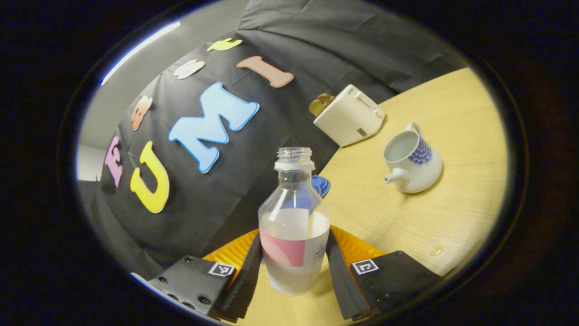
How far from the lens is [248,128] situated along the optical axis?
1.776 feet

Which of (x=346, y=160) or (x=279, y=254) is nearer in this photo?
(x=279, y=254)

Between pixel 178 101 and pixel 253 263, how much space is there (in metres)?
0.816

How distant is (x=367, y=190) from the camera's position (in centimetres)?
26.4

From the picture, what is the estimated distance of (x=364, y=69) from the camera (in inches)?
17.22

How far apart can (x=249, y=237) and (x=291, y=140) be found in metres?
0.493

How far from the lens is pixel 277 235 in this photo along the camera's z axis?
93mm

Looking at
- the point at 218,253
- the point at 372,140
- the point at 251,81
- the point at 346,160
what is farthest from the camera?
the point at 251,81

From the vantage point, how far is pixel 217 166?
0.518m

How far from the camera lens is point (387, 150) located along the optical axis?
6.77 inches

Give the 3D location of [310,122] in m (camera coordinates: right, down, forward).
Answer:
(0.087, -0.212, 0.585)

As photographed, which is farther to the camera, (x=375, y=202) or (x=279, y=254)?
(x=375, y=202)

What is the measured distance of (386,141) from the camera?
1.005ft

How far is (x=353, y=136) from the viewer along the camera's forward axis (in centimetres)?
43.9

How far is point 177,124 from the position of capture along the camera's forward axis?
1.612ft

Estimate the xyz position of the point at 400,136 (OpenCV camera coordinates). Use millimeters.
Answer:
(155, -46, 155)

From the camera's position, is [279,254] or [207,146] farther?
[207,146]

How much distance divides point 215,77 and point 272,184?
671 mm

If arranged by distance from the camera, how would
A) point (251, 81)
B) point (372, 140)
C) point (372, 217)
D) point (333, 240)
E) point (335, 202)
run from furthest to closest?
point (251, 81) → point (372, 140) → point (335, 202) → point (372, 217) → point (333, 240)

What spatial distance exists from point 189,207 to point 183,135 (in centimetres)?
36.0

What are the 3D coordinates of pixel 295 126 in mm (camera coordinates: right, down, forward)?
(22, -184, 573)

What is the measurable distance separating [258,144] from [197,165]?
277 millimetres

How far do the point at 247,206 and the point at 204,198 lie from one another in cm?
18.8
